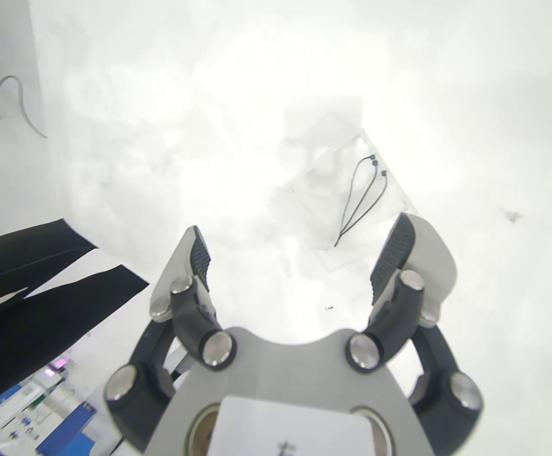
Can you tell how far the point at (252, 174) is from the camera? About 0.211 m.
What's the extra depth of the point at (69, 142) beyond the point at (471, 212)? Depth difference is 0.095 m.
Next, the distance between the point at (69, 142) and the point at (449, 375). I'd say 0.436 m.
